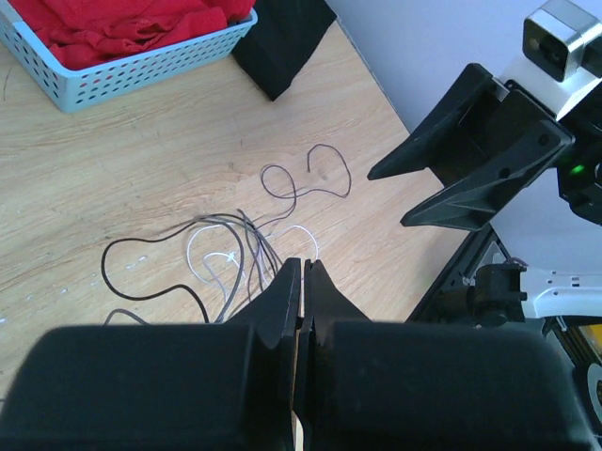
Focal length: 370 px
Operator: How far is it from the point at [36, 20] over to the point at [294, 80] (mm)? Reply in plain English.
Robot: Going straight from the point at [36, 20] to the point at [294, 80] covers 378 mm.
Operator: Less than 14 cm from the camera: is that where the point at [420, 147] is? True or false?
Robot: False.
